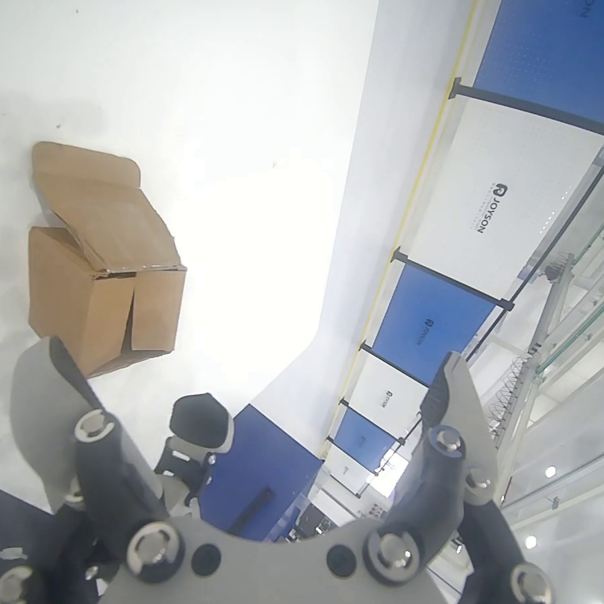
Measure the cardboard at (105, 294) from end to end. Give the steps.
Physical size ≈ 16.3 cm
Edge pixels: (102, 373), (111, 155)
Apparent size = √((111 - 102)² + (373 - 155)²) = 218 px
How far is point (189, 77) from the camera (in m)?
0.246
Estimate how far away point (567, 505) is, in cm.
434.1
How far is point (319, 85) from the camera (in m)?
0.360
